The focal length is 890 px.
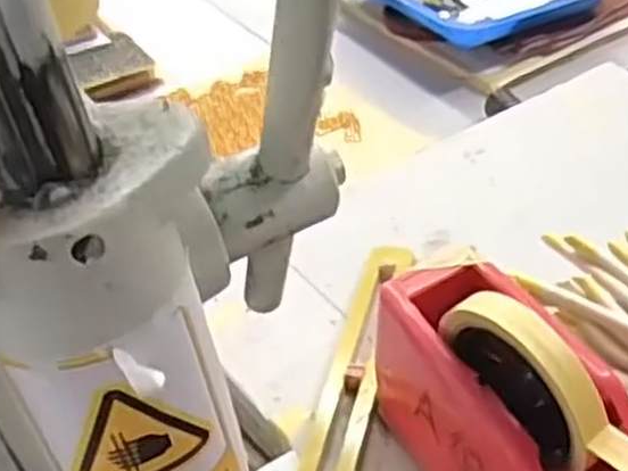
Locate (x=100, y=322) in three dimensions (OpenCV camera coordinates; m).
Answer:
(-0.053, 0.022, 0.230)

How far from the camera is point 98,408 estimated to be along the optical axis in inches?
9.67

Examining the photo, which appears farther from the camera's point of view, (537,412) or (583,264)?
(583,264)

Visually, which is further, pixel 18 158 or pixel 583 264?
pixel 583 264

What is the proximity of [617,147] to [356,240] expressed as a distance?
20.0cm

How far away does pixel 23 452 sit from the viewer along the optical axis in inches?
10.45

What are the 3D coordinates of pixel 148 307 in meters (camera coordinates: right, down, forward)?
(-0.042, 0.019, 0.236)

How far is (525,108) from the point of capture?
0.730 m

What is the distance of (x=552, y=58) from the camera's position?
2.900 feet

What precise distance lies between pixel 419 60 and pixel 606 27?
19.6 cm

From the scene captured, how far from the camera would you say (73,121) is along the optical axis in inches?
8.66

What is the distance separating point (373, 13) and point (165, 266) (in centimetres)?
77.8

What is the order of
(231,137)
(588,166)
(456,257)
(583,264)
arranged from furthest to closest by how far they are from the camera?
(231,137) > (588,166) > (583,264) > (456,257)

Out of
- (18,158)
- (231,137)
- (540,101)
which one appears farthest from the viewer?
(231,137)

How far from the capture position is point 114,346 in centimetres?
23.4

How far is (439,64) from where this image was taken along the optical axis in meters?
0.883

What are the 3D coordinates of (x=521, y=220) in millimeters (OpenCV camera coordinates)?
(141, -11, 601)

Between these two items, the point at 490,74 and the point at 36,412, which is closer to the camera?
the point at 36,412

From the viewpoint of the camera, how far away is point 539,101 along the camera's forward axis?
0.732m

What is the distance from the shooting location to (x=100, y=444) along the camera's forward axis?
0.255 m

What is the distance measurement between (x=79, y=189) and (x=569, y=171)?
0.467m

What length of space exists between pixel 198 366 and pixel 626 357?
0.949 ft

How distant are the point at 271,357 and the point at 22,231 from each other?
346 mm
